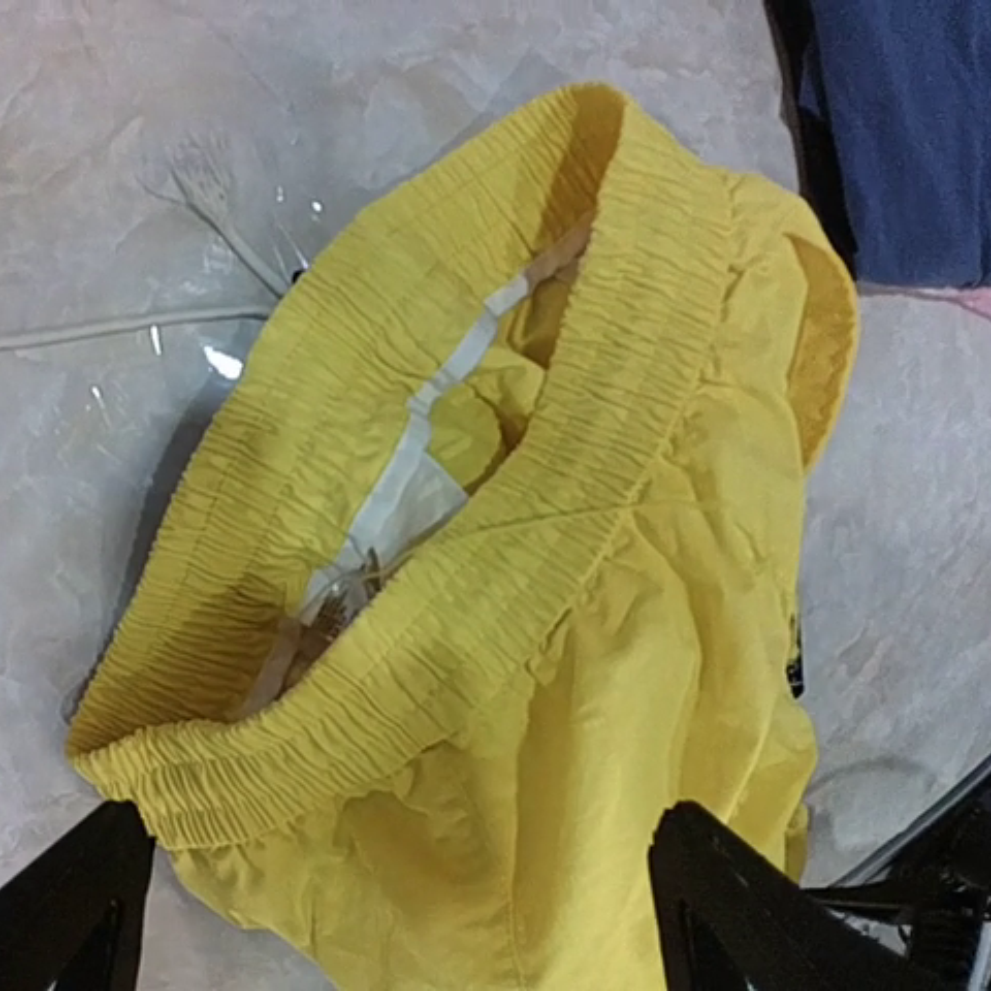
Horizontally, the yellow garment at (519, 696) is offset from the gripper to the right.
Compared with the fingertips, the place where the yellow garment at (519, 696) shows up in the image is higher.
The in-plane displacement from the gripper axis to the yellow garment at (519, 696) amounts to 34 millimetres to the right and 49 millimetres down.
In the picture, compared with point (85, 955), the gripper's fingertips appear higher.
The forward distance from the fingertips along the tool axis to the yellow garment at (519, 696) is 88 millimetres.
